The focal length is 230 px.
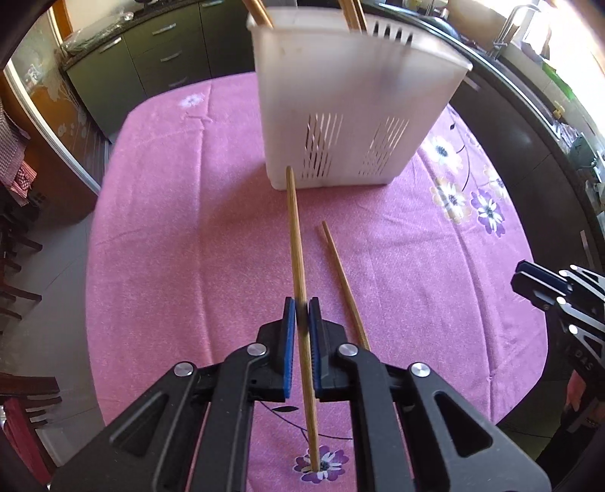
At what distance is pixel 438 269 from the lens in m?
0.21

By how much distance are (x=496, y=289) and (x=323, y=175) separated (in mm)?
243

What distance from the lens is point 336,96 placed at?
0.12m

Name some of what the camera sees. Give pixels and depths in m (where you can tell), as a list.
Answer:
- wooden chopstick (297, 242)
- pink tablecloth (170, 227): 0.204 m
- white slotted utensil holder (348, 102): 0.125 m

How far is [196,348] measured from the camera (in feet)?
0.55

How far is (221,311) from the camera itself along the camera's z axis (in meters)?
0.18

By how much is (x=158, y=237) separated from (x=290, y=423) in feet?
0.69

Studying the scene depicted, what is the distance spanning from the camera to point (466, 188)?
24.7 centimetres

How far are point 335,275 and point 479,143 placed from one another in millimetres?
379

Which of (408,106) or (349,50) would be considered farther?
(408,106)

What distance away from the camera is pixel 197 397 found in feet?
0.20

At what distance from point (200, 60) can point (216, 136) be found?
4.903 feet

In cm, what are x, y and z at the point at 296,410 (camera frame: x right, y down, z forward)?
(-0.3, 13.3, 15.7)

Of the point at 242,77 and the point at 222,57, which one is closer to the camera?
the point at 242,77

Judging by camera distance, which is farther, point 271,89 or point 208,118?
point 208,118

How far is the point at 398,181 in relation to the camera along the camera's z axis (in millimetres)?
239

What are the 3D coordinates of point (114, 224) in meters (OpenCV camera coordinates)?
(-0.211, -0.026, 0.201)

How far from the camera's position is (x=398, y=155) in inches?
7.27
